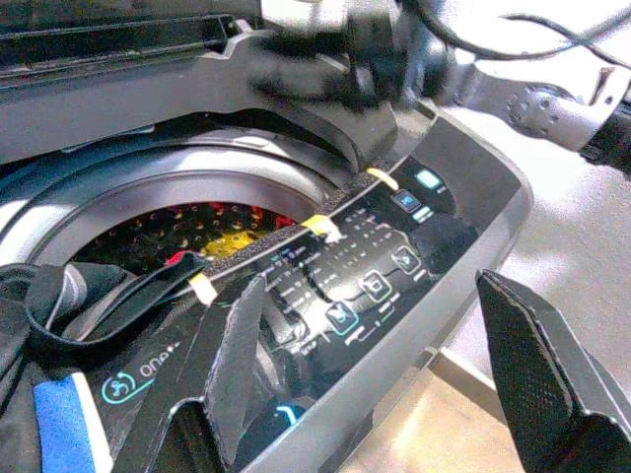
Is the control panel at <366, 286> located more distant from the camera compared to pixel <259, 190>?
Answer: no
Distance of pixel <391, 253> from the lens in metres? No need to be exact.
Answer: 0.26 meters
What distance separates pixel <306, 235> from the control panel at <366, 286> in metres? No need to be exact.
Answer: 0.05 meters
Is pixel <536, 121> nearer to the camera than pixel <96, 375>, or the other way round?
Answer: pixel <96, 375>
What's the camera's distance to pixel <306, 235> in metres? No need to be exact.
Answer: 0.27 meters
